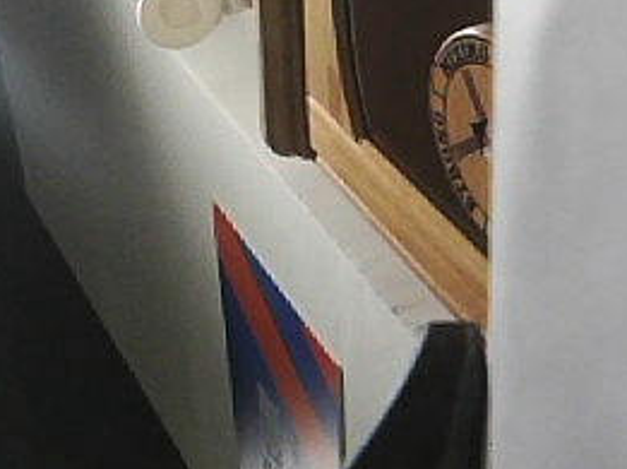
Give me the direct distance from the spot at pixel (474,455) to the spot at pixel (349,99).
(A) 35.2 inches
(B) 56.1 inches
(C) 142.2 inches
(D) 89.3 inches
Answer: A
Give me the direct distance from the spot at pixel (546,443) to the spot at pixel (299,111).
(A) 38.8 inches
(B) 69.5 inches
(C) 124.5 inches
Answer: A
Give me the direct distance from the spot at pixel (448,330) to the spot at pixel (589,299).
(A) 0.7 inches
(B) 0.2 inches
(C) 0.4 inches
(D) 1.4 inches
Answer: D
Find the depth of the spot at pixel (613,253).
(A) 3.1 inches
(B) 5.9 inches
Answer: A
Give me the depth of the spot at pixel (546,443).
(A) 0.3 inches
(B) 3.6 inches
(C) 1.6 inches
(D) 0.7 inches
Answer: B
From this vantage point, how far off is the spot at pixel (448,330)?
(A) 4.6 inches
(B) 2.3 inches
(C) 1.2 inches
Answer: A
